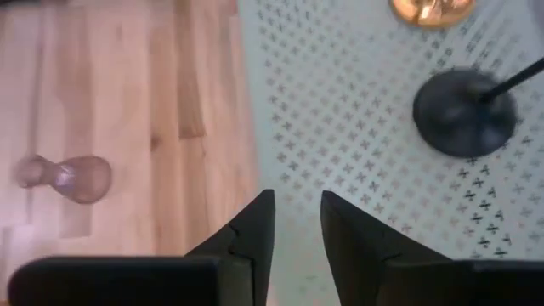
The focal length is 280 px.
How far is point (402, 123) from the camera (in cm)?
20.8
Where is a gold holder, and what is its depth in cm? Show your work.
Location: (427, 13)
Edges: (397, 14), (468, 14)
Span in the image = 468 − 397 = 71 px
Physical span ≈ 5.4 cm
Depth = focal length × physical span ÷ span in the image = 280 × 5.4 ÷ 71 = 21.3 cm
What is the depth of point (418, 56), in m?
0.218
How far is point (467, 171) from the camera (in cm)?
19.5
